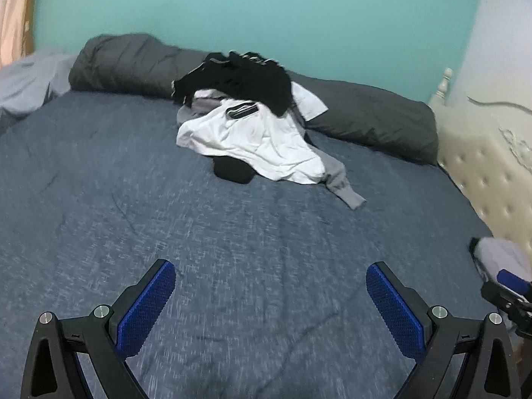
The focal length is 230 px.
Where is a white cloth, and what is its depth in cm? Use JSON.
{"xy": [268, 141], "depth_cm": 71.2}
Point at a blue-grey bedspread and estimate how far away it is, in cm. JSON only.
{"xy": [270, 329], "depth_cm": 31.9}
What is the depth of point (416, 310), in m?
0.07
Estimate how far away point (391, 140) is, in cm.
91.9
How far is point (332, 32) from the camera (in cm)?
93.3
